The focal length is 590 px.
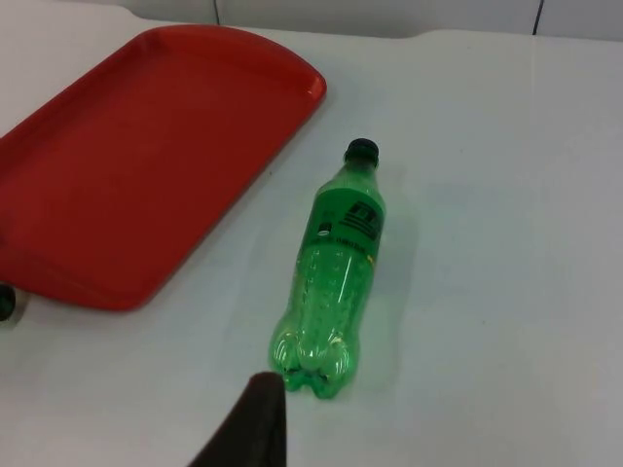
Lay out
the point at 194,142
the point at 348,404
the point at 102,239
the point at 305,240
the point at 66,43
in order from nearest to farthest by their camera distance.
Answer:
the point at 348,404, the point at 305,240, the point at 102,239, the point at 194,142, the point at 66,43

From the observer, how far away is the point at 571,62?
0.670 meters

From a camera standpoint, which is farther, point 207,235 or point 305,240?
point 207,235

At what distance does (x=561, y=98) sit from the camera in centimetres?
63.0

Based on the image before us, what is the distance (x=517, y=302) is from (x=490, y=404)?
9.3cm

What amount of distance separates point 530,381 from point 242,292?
22.8 centimetres

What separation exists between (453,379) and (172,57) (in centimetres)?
50.1

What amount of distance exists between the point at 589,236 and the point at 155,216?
0.379 metres

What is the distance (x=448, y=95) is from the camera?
642 millimetres

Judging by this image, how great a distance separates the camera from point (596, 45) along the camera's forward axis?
27.18 inches

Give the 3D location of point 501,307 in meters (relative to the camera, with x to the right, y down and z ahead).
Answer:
(0.149, 0.045, 0.465)

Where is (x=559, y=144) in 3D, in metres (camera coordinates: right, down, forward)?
(0.242, -0.104, 0.584)

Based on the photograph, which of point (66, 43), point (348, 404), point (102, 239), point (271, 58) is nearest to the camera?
point (348, 404)

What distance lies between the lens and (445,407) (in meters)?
0.415

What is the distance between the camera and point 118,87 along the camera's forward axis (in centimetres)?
67.2

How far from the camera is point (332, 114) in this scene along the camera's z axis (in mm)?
631

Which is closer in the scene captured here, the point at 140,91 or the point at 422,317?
the point at 422,317

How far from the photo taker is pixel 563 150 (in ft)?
1.897

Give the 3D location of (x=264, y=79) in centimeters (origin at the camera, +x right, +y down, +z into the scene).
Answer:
(-5.2, -19.2, 66.7)

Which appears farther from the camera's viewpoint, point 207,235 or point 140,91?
point 140,91

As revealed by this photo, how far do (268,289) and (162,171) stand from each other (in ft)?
0.592

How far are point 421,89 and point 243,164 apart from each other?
0.728 ft

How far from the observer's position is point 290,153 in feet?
1.951
